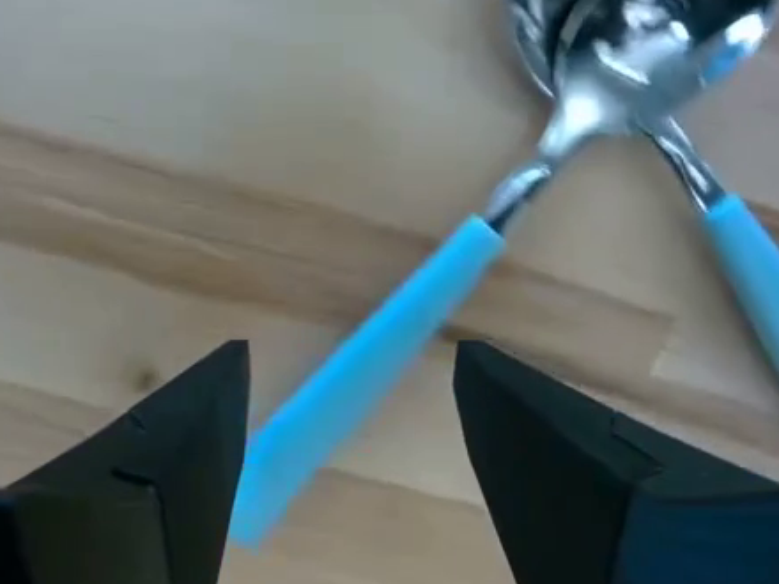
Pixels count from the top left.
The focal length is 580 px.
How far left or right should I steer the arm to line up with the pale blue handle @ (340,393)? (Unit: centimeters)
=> 0.4 cm left.
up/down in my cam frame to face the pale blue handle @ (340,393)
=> Down.
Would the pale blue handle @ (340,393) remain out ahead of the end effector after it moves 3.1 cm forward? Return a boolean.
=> False
